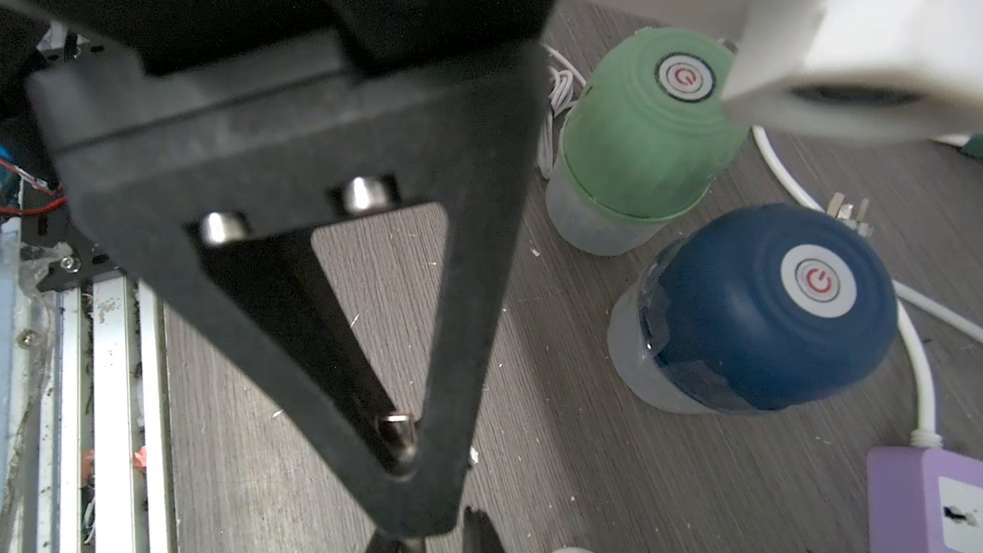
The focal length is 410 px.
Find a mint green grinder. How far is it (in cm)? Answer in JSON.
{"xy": [650, 141], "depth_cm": 19.5}
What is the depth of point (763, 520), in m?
0.237
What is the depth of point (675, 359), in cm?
19.4
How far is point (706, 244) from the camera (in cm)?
18.1
